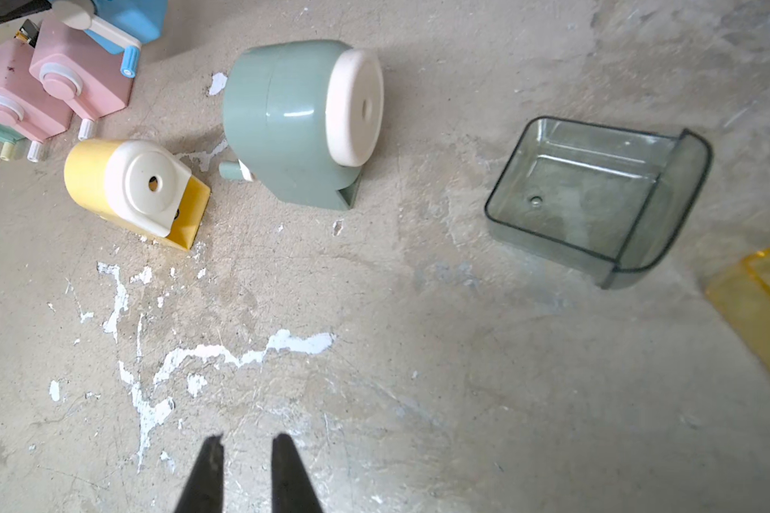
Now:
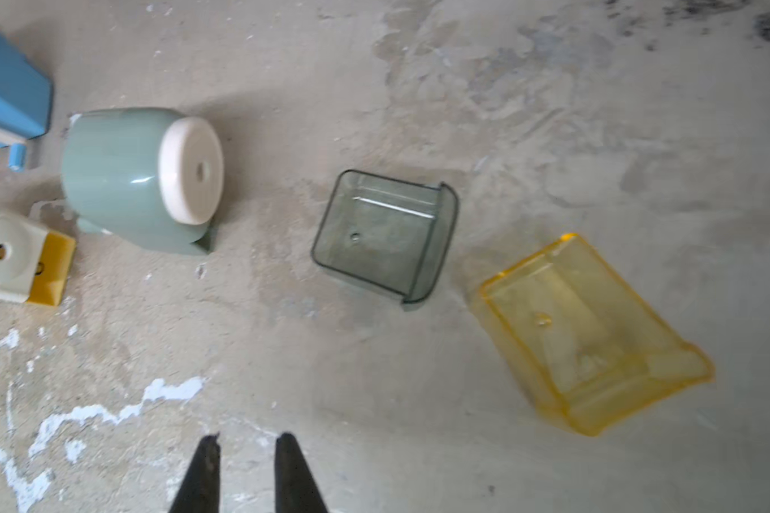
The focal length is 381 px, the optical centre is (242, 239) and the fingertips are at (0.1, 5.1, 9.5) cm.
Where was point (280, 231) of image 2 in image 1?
[435, 190]
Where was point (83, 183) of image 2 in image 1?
[244, 115]
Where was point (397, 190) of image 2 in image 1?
[600, 146]
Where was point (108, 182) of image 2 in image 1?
[269, 115]
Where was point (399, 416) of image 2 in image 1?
[583, 412]
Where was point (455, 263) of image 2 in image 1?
[687, 239]
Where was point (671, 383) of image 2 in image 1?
out of view
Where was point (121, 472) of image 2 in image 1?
[240, 413]
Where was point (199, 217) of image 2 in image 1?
[357, 158]
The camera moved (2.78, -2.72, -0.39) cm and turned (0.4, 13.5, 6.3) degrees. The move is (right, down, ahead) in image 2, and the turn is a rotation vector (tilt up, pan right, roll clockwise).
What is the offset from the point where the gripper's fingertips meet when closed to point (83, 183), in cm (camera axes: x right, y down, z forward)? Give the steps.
Match in image 1: (244, 115)
Lens distortion: small
Without the rotation = (244, 115) rotated by (-0.4, -13.5, -6.3) degrees = (139, 120)
Shift in y = 120 - 183 = -63 px
Pixels from centre = 120 - 239 = -119 px
Depth = (focal length · move down - pixels from centre · move ahead) / shift = (381 · (-2.72) - (-119) · (-0.39)) / (-63) = (-1036.32 - 46.41) / (-63) = -1082.73 / (-63) = 17.2 cm
Right of the camera = (x - centre x) · depth / focal length = (83 - 242) · 17.2 / 381 = -7.2 cm
Down from the camera = (y - centre y) · depth / focal length = (183 - 239) · 17.2 / 381 = -2.5 cm
Offset = (right, down, depth) - fingertips = (-7.2, -2.5, 17.2) - (0.1, 5.1, 9.5) = (-7.3, -7.6, 7.7) cm
Between the fingers? no
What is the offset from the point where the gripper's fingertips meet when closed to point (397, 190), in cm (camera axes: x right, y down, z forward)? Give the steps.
Match in image 1: (600, 146)
Lens distortion: small
Without the rotation = (600, 146) rotated by (-0.4, -13.5, -6.3) degrees = (450, 135)
Shift in y = 135 - 190 = -55 px
Pixels from centre = 135 - 239 = -104 px
Depth = (focal length · move down - pixels from centre · move ahead) / shift = (381 · (-2.72) - (-104) · (-0.39)) / (-55) = (-1036.32 - 40.56) / (-55) = -1076.88 / (-55) = 19.6 cm
Right of the camera = (x - centre x) · depth / focal length = (397 - 242) · 19.6 / 381 = 8.0 cm
Down from the camera = (y - centre y) · depth / focal length = (190 - 239) · 19.6 / 381 = -2.5 cm
Offset = (right, down, depth) - fingertips = (8.0, -2.5, 19.6) - (0.1, 5.1, 9.5) = (7.9, -7.6, 10.1) cm
Between the fingers? no
